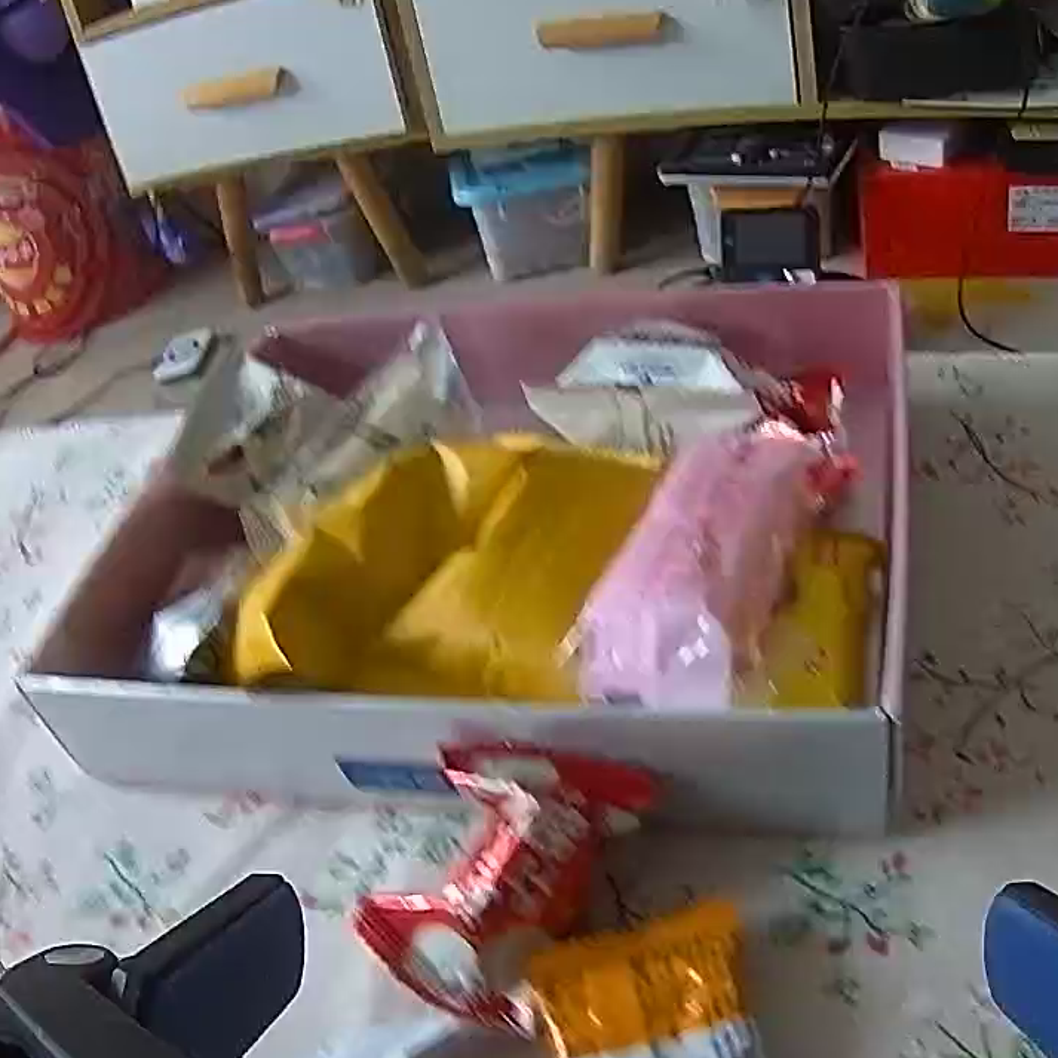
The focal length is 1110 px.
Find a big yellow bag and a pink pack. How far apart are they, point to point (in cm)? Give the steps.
Big yellow bag: at (444, 575), depth ≈ 29.6 cm
Pink pack: at (696, 567), depth ≈ 26.6 cm
Offset in the image plane ≈ 6.7 cm
Depth offset = 29.6 - 26.6 = 3.0 cm
Total distance = sqrt(offset in the image plane^2 + depth offset^2) = sqrt(6.7^2 + 3.0^2) = 7.3 cm
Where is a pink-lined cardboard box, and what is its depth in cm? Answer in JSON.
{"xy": [787, 769], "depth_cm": 25.1}
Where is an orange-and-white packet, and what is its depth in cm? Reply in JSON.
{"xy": [667, 1049], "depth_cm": 22.4}
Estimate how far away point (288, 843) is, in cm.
29.7
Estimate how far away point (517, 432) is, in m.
0.418
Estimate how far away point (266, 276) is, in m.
1.263
